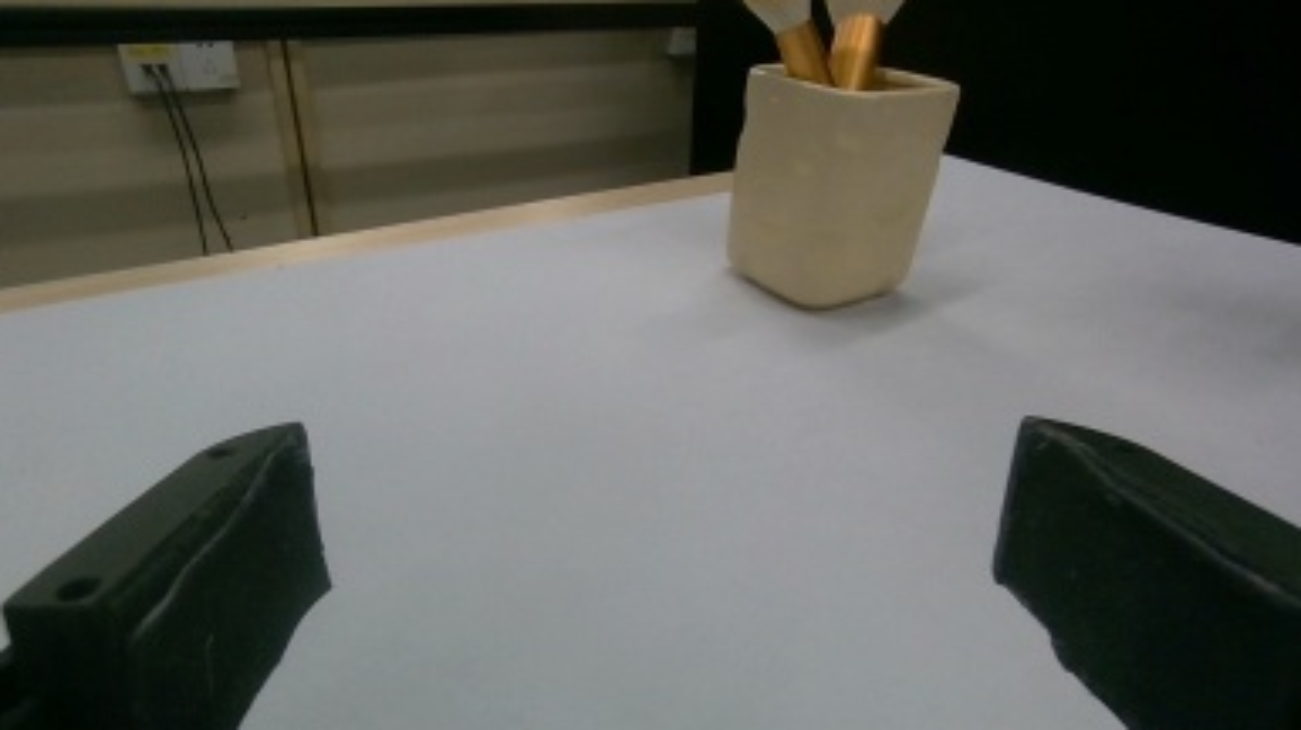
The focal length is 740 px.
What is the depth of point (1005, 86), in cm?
97.4
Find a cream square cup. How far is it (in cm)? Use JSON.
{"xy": [839, 150], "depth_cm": 33.5}
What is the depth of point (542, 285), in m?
0.399
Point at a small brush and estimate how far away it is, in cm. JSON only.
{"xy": [802, 28], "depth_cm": 33.4}
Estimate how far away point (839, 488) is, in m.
0.261
